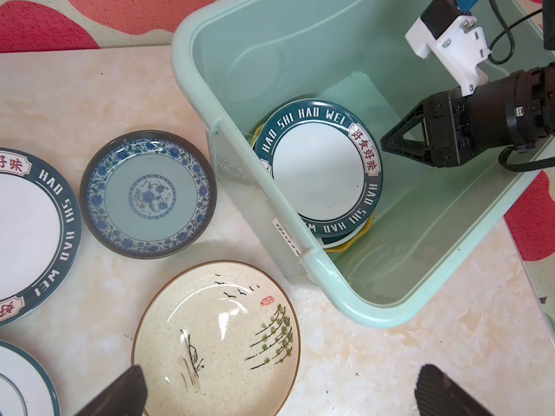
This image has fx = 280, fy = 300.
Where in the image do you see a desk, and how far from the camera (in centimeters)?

column 19, row 95, 35 centimetres

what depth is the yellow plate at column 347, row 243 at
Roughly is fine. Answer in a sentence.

The distance from the camera to the yellow plate at column 347, row 243 comes out to 37 centimetres.

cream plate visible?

Yep

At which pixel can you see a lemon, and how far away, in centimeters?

I can't find the lemon in this picture.

